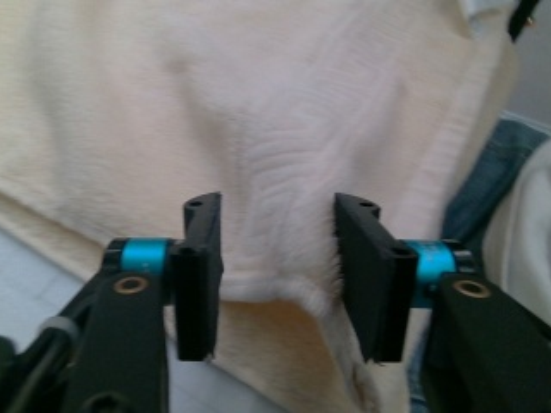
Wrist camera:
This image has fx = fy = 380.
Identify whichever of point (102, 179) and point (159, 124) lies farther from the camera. Point (159, 124)
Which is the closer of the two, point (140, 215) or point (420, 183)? Point (140, 215)
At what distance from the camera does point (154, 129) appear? 7.4 in
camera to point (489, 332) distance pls 2.4 in
